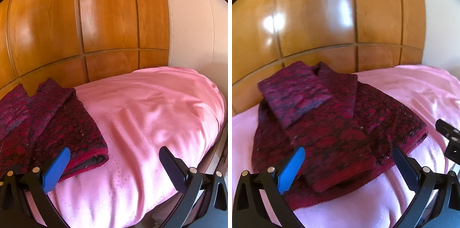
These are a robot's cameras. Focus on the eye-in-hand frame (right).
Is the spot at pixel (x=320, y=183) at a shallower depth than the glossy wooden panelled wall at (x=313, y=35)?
Yes
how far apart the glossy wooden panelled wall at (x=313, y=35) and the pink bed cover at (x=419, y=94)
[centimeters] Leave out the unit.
49.2
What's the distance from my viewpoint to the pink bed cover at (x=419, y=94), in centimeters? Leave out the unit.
31.8
